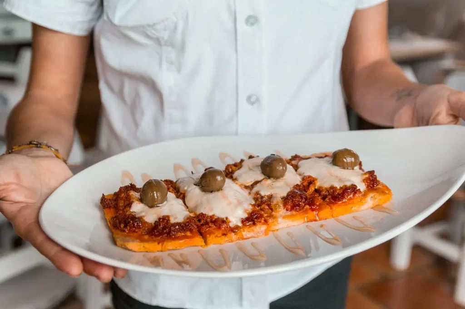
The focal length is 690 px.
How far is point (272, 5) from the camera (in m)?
0.604
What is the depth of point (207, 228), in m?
0.538
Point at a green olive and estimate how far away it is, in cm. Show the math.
Location: (154, 193)
Edge pixels: (144, 203), (163, 182)
Apparent size = √((163 − 144)² + (203 − 182)²) = 28 px
Physical size ≈ 2.3 cm
Distance from the camera = focal length × physical size ÷ apparent size = 690 × 2.3 ÷ 28 = 56.7 cm
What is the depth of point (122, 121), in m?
0.657
